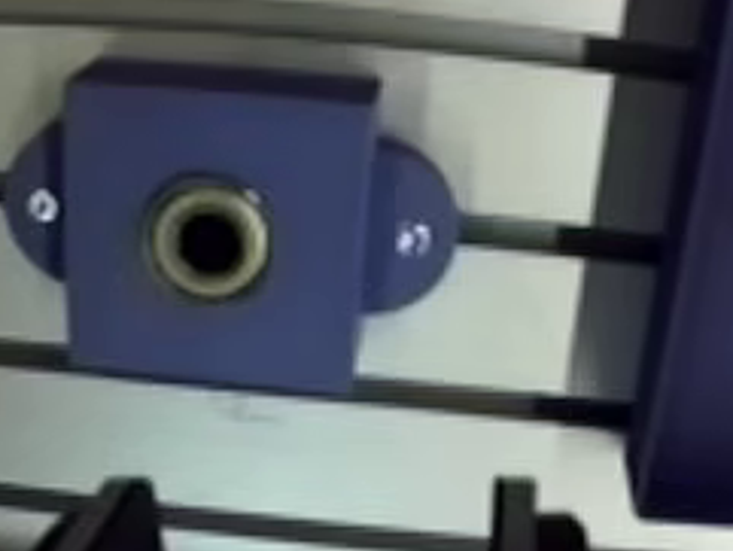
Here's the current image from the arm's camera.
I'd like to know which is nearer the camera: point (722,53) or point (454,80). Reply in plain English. It's point (722,53).
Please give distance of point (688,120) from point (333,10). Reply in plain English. I get 91 millimeters.
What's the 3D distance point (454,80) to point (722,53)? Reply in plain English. About 69 millimeters, straight-line.
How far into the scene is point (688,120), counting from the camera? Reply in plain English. Maybe 273 millimeters.
